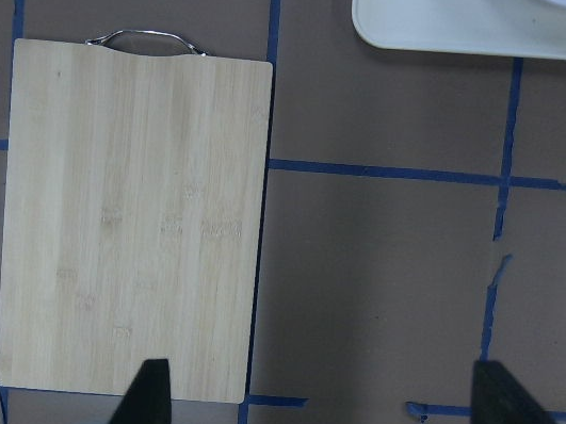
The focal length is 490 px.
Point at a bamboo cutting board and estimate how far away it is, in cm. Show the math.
Pixel: (135, 160)
Opposite edges: (117, 393), (143, 57)
Size in the image = √((143 − 117)² + (393 − 57)²) = 337 px
True size ≈ 32.8 cm
Depth = focal length × true size ÷ size in the image = 490 × 32.8 ÷ 337 = 47.7 cm
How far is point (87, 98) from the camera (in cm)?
46.8
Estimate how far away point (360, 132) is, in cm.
48.2
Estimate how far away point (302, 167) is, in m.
0.48
